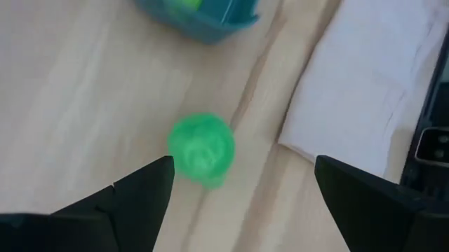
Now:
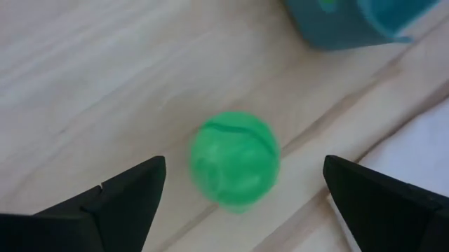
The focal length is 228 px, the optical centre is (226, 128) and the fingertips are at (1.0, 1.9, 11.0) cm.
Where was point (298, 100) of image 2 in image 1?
[221, 84]
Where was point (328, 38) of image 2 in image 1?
[208, 39]
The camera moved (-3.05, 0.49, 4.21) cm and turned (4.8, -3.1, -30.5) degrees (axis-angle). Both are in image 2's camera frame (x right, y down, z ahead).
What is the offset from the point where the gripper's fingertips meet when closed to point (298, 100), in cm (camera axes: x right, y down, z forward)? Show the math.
Match in image 1: (221, 84)
Lens distortion: small
Without the rotation = (221, 84) rotated by (-4.8, 3.1, 30.5) degrees = (251, 109)
Shift in x = 251 - 298 = -47 px
Pixels from centre = 251 - 226 = 25 px
Depth = (focal length * move right - pixels from centre * move ahead) / shift = (228 * (-3.05) - 25 * 4.21) / (-47) = (-695.4 - 105.25) / (-47) = -800.65 / (-47) = 17.0 cm
Right of the camera = (x - centre x) * depth / focal length = (298 - 226) * 17.0 / 228 = 5.4 cm
Down from the camera = (y - centre y) * depth / focal length = (100 - 128) * 17.0 / 228 = -2.1 cm
From the fingertips = (right, down, depth) - fingertips = (5.4, -2.1, 17.0) - (1.0, 1.9, 11.0) = (4.4, -4.0, 6.0) cm
Would the fingertips close on that exact spot? no
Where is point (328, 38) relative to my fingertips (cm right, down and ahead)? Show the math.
Match in image 1: (208, 39)
Lens distortion: small
Without the rotation = (208, 39) rotated by (-4.8, 3.1, 30.5) degrees = (262, 66)
Shift in x = 262 - 328 = -66 px
Pixels from centre = 262 - 226 = 36 px
Depth = (focal length * move right - pixels from centre * move ahead) / shift = (228 * (-3.05) - 36 * 4.21) / (-66) = (-695.4 - 151.56) / (-66) = -846.96 / (-66) = 12.8 cm
Right of the camera = (x - centre x) * depth / focal length = (328 - 226) * 12.8 / 228 = 5.7 cm
Down from the camera = (y - centre y) * depth / focal length = (38 - 128) * 12.8 / 228 = -5.1 cm
From the fingertips = (right, down, depth) - fingertips = (5.7, -5.1, 12.8) - (1.0, 1.9, 11.0) = (4.7, -7.0, 1.8) cm
Would the fingertips close on that exact spot? no
